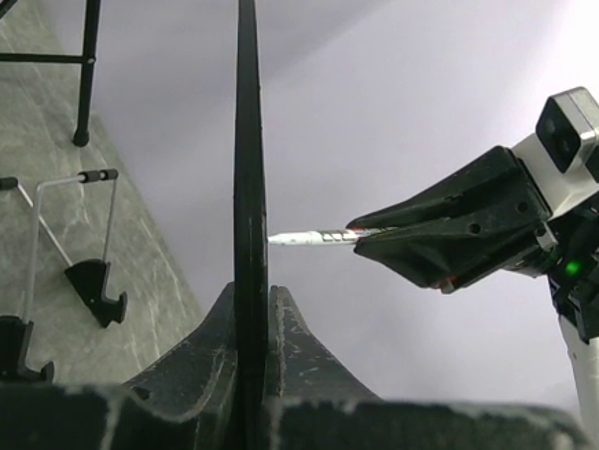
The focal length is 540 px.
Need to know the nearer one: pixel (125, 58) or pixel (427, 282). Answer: pixel (427, 282)
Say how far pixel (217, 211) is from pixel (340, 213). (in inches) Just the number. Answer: 7.4
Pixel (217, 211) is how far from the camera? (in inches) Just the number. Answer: 32.5
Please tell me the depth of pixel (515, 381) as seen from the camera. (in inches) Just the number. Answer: 31.9
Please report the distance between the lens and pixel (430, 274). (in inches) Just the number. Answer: 15.4
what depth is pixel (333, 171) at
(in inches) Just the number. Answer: 31.8
